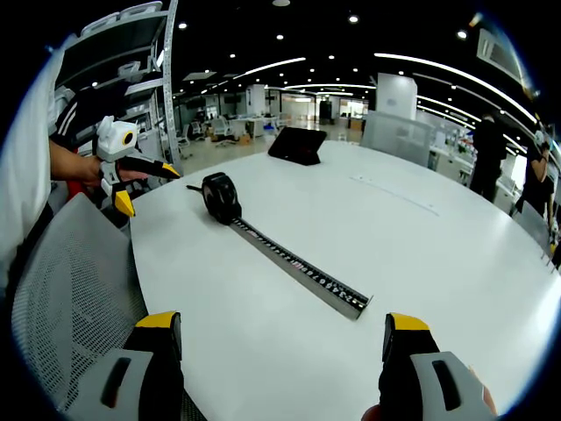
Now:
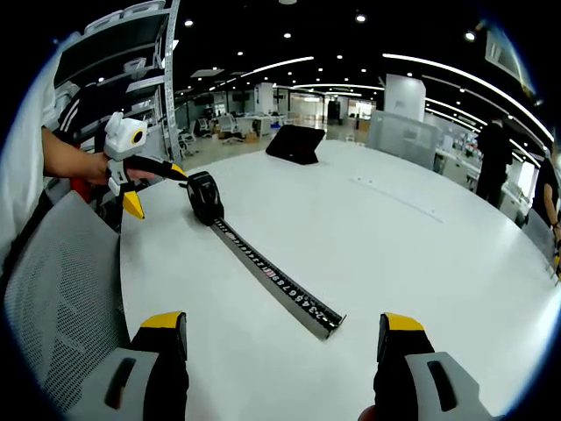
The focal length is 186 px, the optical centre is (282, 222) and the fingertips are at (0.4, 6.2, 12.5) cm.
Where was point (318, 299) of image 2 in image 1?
[345, 284]
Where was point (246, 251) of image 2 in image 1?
[271, 247]
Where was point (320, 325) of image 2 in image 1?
[350, 308]
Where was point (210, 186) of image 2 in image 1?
[229, 186]
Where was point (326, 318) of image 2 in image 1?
[355, 301]
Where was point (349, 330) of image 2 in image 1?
[375, 309]
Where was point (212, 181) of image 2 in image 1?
[230, 181]
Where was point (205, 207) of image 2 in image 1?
[223, 207]
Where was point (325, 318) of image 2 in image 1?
[355, 301]
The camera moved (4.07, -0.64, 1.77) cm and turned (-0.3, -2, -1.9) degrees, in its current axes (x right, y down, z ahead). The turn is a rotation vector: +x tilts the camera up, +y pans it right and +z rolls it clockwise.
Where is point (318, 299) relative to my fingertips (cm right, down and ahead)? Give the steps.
Match in image 1: (345, 284)
Lens distortion: too large to triangulate
Estimated depth ≈ 18.3 cm
Right of the camera ≈ 3.8 cm
Down from the camera ≈ 8.1 cm
From the fingertips = (right, down, depth) - fingertips = (3.8, 8.1, 18.3) - (0.4, 6.2, 12.5) = (3.4, 1.9, 5.8) cm
Between the fingers? no
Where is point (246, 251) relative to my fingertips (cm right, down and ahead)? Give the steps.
Match in image 1: (271, 247)
Lens distortion: small
Corrected for the turn = (271, 247) rotated by (0.3, 2, 1.9) degrees = (277, 246)
Disparity in x = 277 - 246 = 31 px
Pixels from centre = 277 - 282 = -5 px
Depth = (focal length · move right - pixels from centre · move ahead) / disparity = (186 · 4.07 - (-5) · 1.77) / 31 = (757.02 - (-8.85)) / 31 = 765.87 / 31 = 24.7 cm
Right of the camera = (x - centre x) · depth / focal length = (246 - 282) · 24.7 / 186 = -4.8 cm
Down from the camera = (y - centre y) · depth / focal length = (251 - 222) · 24.7 / 186 = 3.9 cm
From the fingertips = (right, down, depth) - fingertips = (-4.8, 3.9, 24.7) - (0.4, 6.2, 12.5) = (-5.2, -2.3, 12.2) cm
Between the fingers? no
